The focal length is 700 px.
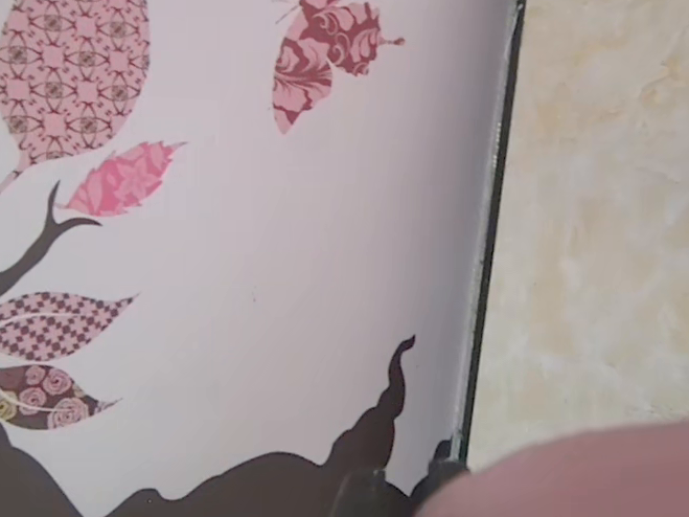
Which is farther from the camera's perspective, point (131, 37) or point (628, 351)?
point (131, 37)

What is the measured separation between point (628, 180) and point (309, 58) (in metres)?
0.25

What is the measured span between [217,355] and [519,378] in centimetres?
20.8

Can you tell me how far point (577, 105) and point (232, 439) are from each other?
32.9 centimetres

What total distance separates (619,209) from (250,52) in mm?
282

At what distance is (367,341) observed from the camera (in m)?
0.57

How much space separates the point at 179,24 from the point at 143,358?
209mm

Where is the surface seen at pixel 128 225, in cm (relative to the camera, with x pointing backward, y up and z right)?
(-47.1, 2.4, -13.8)

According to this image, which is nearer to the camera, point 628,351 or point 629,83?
point 628,351

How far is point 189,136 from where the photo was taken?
49.0cm

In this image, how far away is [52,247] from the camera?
1.471ft

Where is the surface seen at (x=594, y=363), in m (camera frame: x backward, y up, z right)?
(-0.454, -0.059, 0.160)

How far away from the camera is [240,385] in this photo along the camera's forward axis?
1.702 feet

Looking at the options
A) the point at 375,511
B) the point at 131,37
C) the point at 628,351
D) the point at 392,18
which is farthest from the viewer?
the point at 392,18

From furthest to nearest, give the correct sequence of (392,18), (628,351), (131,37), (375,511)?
(392,18) > (131,37) > (628,351) > (375,511)

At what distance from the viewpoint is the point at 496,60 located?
2.091 feet

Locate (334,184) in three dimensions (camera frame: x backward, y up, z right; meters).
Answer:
(-0.553, 0.058, -0.006)

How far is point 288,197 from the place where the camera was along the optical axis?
53.3 cm

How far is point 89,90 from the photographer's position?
1.486 feet

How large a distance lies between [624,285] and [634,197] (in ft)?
0.17

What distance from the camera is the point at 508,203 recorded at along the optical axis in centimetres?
54.2

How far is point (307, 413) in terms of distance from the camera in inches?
21.52
